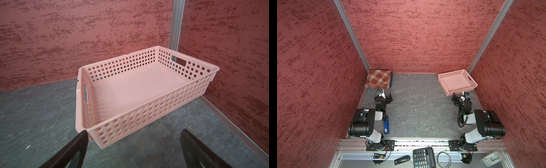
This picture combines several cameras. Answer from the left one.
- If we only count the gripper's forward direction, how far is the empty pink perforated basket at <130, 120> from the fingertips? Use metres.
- It's 0.071 metres.
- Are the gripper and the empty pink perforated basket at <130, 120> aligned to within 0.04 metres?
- no
